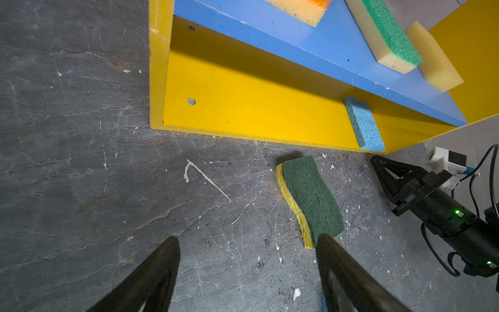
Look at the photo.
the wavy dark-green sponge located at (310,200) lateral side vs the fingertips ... right
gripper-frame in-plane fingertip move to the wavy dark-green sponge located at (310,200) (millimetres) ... 85 right, 78 down
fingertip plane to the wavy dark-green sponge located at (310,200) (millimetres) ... 122
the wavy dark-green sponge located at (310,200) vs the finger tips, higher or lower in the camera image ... higher
